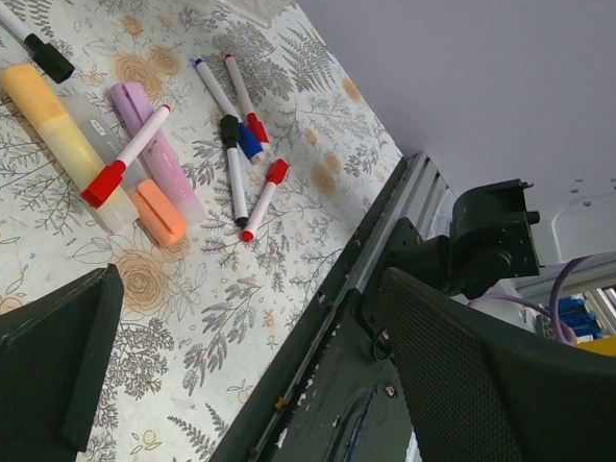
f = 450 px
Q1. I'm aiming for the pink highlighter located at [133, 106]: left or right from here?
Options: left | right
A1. left

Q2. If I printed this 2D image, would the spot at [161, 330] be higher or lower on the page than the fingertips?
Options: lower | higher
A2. lower

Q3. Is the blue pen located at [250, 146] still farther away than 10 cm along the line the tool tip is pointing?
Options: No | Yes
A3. Yes

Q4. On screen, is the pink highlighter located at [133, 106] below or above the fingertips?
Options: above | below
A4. above

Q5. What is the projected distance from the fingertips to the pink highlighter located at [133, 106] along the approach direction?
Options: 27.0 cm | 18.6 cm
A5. 18.6 cm

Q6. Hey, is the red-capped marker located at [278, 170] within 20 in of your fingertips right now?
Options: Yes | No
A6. Yes

